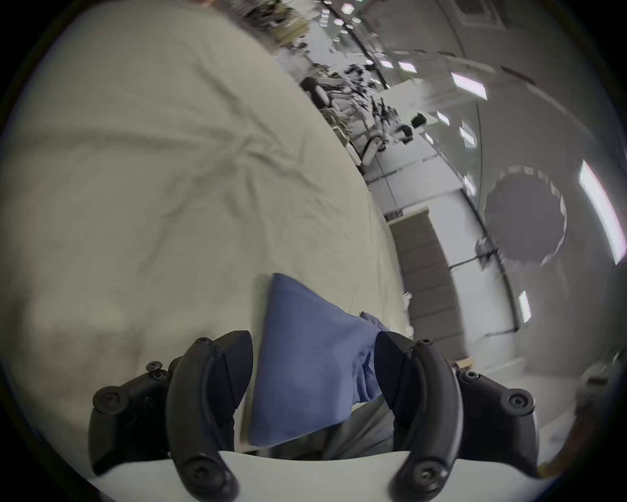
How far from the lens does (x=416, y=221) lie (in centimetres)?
134.1

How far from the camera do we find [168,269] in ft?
0.29

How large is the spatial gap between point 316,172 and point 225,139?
9.06 inches

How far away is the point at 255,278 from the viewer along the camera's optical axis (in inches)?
5.87

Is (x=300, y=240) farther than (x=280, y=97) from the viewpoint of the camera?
No

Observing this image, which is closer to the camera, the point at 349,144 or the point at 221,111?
the point at 221,111

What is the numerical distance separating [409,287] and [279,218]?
119.1 cm

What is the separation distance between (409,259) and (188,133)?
4.539 ft

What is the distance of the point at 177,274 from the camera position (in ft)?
0.30

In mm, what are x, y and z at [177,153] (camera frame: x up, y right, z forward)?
(80, -111, 111)

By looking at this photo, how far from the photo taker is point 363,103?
3493mm

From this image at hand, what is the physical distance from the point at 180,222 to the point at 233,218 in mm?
49

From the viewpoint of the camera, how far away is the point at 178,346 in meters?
0.08

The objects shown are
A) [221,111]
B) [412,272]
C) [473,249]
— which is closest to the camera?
[221,111]

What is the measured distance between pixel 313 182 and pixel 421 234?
1244 millimetres

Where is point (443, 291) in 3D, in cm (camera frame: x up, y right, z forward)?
(-25.2, 83.1, 98.0)

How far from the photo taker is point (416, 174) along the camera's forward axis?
9.615 feet

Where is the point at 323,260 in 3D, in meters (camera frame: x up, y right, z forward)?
(-0.012, 0.014, 0.266)

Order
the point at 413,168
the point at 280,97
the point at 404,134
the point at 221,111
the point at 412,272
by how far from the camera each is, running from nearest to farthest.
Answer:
the point at 221,111 → the point at 280,97 → the point at 412,272 → the point at 404,134 → the point at 413,168

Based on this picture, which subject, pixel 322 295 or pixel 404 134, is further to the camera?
pixel 404 134

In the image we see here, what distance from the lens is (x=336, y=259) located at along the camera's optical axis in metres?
0.31

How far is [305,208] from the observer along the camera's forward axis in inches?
10.62

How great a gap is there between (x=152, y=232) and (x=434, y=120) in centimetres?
435.0
